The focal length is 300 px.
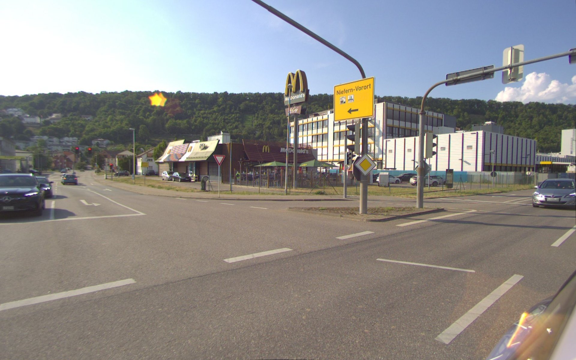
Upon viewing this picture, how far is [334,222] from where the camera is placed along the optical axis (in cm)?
976

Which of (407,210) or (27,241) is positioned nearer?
(27,241)

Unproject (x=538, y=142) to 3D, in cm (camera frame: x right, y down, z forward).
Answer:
(5805, -746, 6789)

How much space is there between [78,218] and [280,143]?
35.1 metres

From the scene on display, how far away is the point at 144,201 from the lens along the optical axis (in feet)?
62.7

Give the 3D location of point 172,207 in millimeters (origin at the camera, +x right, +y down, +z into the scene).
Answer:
(-5534, 1488, 14708)

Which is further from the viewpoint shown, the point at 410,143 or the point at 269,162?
the point at 410,143

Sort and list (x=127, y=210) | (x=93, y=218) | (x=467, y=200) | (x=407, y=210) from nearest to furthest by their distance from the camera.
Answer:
(x=93, y=218)
(x=407, y=210)
(x=127, y=210)
(x=467, y=200)

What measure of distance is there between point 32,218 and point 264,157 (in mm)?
31309

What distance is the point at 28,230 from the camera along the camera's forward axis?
827cm

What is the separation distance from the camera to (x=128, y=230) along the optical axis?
8238 mm

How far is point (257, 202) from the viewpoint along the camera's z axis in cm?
1838

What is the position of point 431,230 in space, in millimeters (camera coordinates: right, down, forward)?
(4085, 1444, 8271)

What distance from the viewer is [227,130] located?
46532 mm

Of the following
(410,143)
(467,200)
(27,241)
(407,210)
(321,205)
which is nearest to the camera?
(27,241)

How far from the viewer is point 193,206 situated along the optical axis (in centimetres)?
1549

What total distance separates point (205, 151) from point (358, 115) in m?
34.3

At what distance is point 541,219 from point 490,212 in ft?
6.40

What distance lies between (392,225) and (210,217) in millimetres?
6368

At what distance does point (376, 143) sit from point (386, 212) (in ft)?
216

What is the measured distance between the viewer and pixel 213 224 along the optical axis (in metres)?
9.39

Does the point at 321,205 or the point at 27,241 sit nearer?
the point at 27,241

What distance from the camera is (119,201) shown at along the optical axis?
60.3 feet
